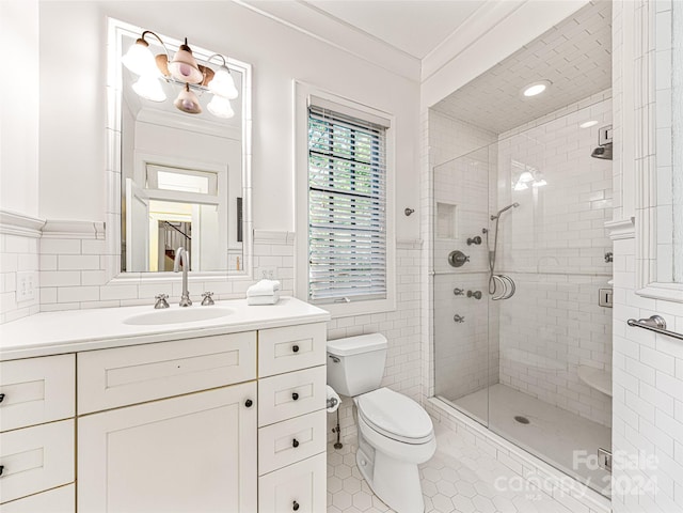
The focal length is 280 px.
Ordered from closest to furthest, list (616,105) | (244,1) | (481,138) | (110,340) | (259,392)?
(110,340), (259,392), (616,105), (244,1), (481,138)

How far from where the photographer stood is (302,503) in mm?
1111

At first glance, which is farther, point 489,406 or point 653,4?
point 489,406

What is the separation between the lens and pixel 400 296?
2.10 metres

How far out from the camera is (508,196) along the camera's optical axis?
215cm

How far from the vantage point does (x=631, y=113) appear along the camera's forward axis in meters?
1.11

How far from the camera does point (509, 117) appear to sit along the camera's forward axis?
7.58 ft

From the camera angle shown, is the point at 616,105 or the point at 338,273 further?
the point at 338,273

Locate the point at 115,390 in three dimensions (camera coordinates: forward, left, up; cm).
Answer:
(82, 67, -40)

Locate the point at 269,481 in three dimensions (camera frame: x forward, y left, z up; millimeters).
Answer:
(1040, 271, -844)

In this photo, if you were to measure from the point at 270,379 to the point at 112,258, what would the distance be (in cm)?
92

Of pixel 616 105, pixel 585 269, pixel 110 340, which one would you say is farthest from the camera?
pixel 585 269

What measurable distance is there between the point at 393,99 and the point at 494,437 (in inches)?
93.1

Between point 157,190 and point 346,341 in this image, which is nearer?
point 157,190

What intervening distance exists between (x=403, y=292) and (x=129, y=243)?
1715 mm

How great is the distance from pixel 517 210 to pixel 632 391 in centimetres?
135

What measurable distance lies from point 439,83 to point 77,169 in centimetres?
223

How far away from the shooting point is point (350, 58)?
1870 millimetres

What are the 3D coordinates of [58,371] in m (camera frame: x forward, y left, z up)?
(0.75, 0.77, -0.31)

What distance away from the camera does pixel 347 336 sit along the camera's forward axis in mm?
1851

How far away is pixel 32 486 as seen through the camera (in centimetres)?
73

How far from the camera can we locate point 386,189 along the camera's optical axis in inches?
79.9

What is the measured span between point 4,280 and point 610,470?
2.73m
